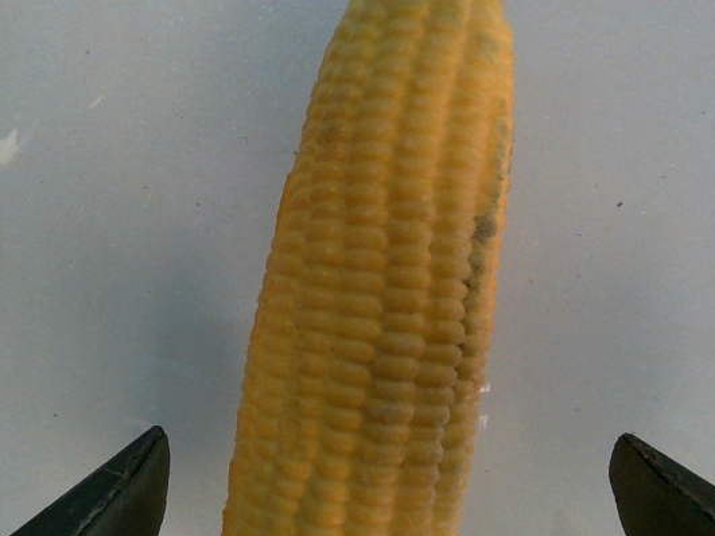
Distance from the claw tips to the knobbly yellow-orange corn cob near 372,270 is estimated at 3.4 cm.
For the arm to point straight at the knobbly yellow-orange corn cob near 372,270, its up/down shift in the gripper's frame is 3.4 cm up.
